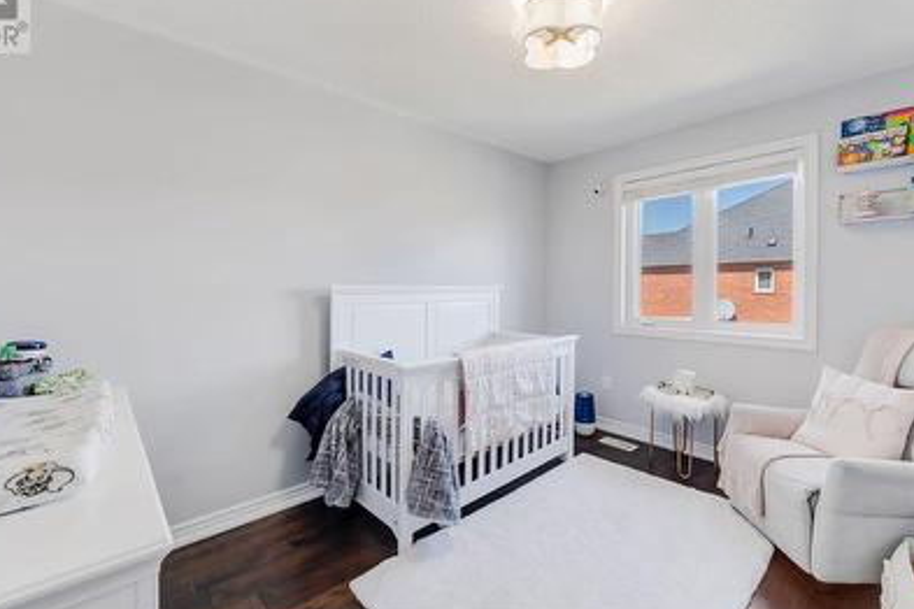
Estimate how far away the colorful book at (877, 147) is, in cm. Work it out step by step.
Opposite edges: (836, 154), (907, 140)
True size ≈ 38.7 cm
Apparent size = √((907 − 836)² + (154 − 140)²) = 72 px
Focal length ≈ 440 px
Distance from the camera = focal length × true size ÷ apparent size = 440 × 38.7 ÷ 72 = 236.5 cm
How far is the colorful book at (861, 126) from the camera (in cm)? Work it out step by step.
Opposite edges: (839, 129), (884, 122)
True size ≈ 24.7 cm
Apparent size = √((884 − 839)² + (129 − 122)²) = 46 px
Distance from the camera = focal length × true size ÷ apparent size = 440 × 24.7 ÷ 46 = 236.3 cm
